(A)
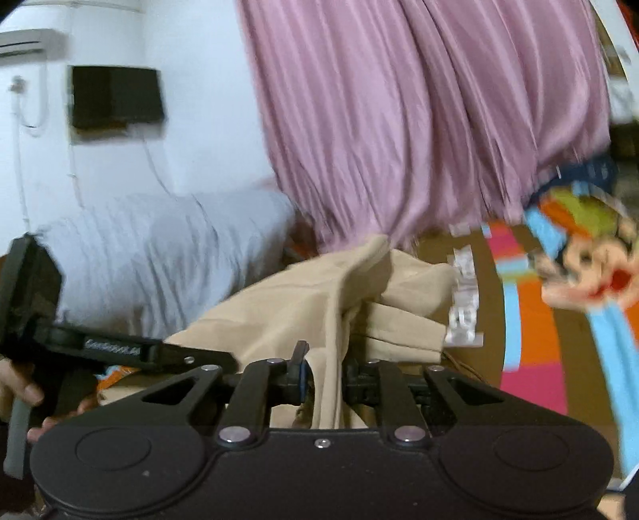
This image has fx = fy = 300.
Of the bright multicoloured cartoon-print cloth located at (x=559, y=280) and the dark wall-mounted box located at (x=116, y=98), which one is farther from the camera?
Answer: The dark wall-mounted box
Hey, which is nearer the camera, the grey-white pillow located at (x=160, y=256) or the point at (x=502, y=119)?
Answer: The grey-white pillow located at (x=160, y=256)
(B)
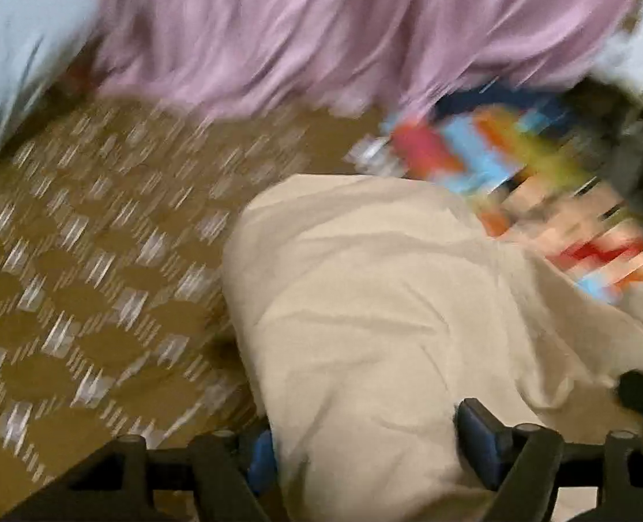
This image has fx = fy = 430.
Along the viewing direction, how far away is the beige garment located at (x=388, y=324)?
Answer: About 0.158 m
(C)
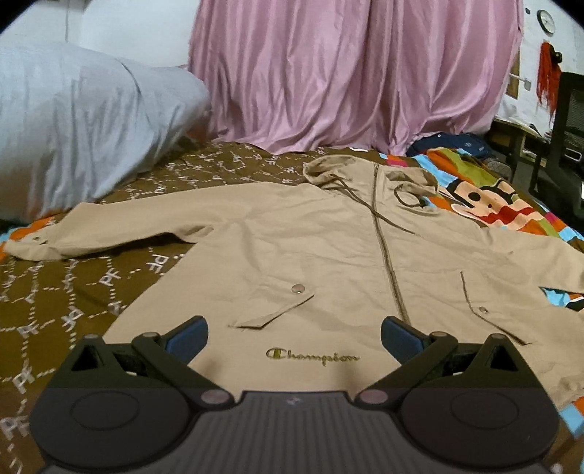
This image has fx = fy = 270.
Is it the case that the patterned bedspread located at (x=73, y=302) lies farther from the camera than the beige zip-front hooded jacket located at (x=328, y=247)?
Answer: Nope
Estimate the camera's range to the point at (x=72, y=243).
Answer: About 0.322 m
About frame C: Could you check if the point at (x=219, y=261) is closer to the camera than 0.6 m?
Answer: Yep
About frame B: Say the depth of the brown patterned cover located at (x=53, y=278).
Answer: About 0.370 m
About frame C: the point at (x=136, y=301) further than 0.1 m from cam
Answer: Yep
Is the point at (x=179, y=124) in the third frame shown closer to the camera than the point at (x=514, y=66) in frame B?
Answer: Yep
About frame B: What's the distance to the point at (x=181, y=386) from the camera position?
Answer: About 0.305 m
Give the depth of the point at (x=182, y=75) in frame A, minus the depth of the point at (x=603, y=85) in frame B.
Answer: 0.352 m
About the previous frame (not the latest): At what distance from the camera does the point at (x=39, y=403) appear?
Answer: About 0.258 m
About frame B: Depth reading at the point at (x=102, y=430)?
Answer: About 0.257 m
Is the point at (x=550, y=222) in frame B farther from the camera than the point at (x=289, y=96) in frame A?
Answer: Nope
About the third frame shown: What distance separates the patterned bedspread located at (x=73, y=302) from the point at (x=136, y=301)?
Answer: About 0.100 m
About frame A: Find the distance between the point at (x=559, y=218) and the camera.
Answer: About 0.644 m
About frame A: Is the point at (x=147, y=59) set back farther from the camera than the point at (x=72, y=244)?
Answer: Yep
